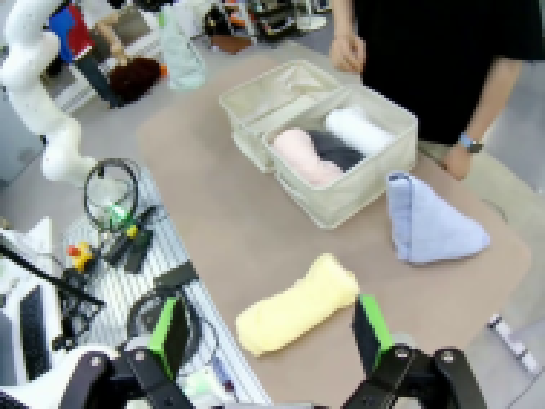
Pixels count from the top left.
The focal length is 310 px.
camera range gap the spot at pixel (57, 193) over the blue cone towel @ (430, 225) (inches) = 85.9
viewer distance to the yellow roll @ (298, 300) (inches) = 20.0
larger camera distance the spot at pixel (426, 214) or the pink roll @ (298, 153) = pink roll @ (298, 153)
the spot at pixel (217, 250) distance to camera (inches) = 27.2
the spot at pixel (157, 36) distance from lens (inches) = 140.5
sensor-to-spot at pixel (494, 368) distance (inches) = 41.6
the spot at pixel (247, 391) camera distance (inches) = 24.5
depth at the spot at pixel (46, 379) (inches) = 11.9
